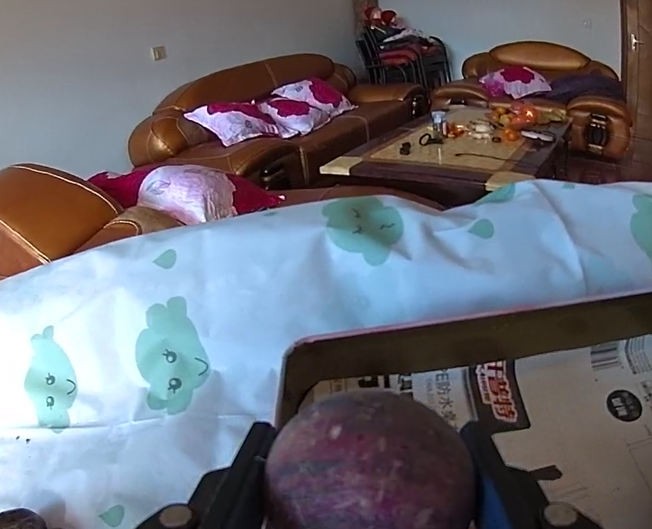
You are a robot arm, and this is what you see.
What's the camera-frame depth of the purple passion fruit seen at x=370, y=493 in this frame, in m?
Roughly 0.074 metres.
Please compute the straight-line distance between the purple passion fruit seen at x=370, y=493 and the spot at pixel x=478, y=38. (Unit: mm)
It's about 4426 millimetres.
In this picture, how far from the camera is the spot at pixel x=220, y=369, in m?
I'd say 0.216 metres.
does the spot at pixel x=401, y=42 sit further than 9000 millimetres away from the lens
no
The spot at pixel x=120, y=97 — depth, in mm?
I'd estimate 2279 millimetres.
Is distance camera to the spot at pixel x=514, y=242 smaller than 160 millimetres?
no
